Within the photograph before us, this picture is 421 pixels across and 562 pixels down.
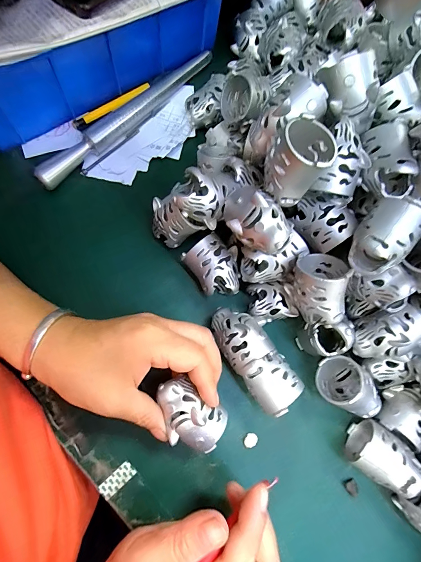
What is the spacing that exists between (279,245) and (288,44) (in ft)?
0.710

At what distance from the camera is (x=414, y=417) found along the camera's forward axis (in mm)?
244

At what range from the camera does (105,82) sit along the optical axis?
1.023 feet

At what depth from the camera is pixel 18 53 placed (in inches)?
8.39

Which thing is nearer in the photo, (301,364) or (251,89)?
(251,89)

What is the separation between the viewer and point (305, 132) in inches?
8.10

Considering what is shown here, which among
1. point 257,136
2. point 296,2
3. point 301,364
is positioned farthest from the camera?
point 296,2

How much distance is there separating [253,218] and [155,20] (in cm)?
23.1

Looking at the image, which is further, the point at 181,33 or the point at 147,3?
the point at 181,33

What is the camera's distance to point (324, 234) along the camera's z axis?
235mm

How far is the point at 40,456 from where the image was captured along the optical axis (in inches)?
8.82

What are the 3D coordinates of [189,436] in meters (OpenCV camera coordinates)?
(-0.015, 0.111, 0.218)

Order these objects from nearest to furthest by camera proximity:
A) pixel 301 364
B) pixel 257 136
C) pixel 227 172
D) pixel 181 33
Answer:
pixel 257 136, pixel 227 172, pixel 301 364, pixel 181 33

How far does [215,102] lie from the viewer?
11.93 inches

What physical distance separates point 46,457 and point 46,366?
0.091m

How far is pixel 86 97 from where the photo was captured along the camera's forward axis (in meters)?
0.316

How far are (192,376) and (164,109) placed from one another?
283 mm

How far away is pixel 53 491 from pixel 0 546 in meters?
0.053

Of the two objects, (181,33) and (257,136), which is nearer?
(257,136)

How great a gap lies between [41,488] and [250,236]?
9.10 inches

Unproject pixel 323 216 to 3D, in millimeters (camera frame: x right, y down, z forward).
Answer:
(86, -50, 233)

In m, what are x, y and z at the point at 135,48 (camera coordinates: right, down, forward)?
(-0.075, -0.230, 0.301)

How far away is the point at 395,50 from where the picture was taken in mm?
265
